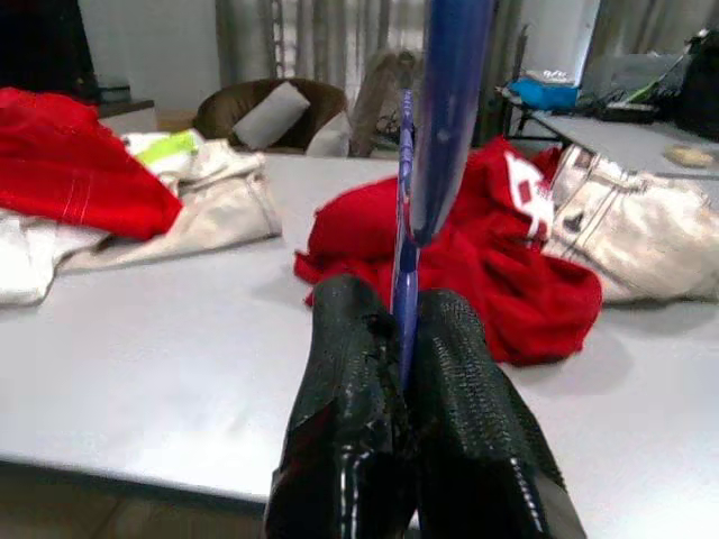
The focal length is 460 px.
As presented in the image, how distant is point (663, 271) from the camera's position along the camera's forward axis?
35.4 centimetres

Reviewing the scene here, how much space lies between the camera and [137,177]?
480 millimetres

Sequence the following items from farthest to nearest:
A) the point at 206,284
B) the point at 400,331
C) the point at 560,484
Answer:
the point at 206,284
the point at 400,331
the point at 560,484

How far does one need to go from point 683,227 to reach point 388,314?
37.4 centimetres

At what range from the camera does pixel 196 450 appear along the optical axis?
254mm

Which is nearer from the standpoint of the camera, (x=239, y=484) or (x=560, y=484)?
(x=560, y=484)

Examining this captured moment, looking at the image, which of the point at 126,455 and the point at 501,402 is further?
the point at 126,455

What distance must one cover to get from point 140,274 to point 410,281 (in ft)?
1.319

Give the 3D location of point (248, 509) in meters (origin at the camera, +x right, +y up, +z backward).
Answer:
(-0.056, -0.123, -0.230)

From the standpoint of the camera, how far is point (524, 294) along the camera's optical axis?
323 mm

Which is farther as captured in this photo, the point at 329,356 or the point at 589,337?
the point at 589,337

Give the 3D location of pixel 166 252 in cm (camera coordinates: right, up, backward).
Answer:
(-19.2, 1.3, -45.2)

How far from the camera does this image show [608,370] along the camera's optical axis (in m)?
0.313

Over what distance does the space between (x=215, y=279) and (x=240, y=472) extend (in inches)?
8.54

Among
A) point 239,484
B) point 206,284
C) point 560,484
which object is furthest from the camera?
point 206,284

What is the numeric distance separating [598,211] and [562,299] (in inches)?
4.92

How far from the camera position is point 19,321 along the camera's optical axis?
1.176ft

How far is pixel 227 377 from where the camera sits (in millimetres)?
306

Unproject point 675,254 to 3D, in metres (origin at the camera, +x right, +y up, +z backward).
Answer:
(0.246, 0.009, -0.353)

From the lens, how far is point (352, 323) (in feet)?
0.245

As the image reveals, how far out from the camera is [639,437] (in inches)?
10.35

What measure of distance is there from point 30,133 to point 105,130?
73 millimetres

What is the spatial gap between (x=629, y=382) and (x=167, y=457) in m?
0.291
